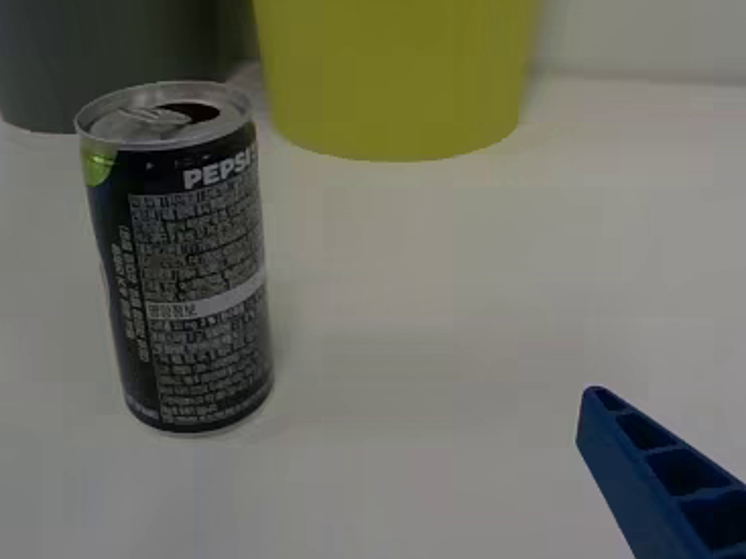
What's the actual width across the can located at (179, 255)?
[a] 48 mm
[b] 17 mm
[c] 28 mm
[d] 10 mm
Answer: [a]
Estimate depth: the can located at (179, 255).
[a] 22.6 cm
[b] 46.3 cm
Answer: [a]
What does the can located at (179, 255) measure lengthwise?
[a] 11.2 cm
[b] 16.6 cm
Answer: [a]
